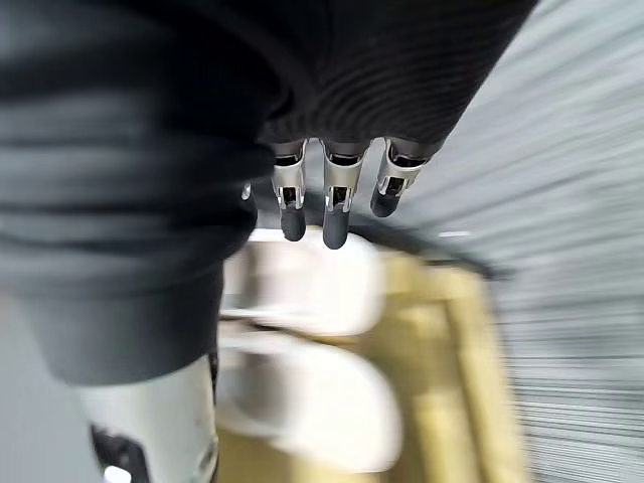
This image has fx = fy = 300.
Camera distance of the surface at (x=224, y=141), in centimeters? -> Around 4.0 cm
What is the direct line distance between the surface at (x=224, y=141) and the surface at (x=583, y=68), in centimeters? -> Around 73.4 cm
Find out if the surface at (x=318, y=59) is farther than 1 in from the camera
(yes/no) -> Yes
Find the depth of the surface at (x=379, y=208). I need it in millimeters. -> Around 168 mm
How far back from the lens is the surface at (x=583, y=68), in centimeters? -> Around 51.2 cm
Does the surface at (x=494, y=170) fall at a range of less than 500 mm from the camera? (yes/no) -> No
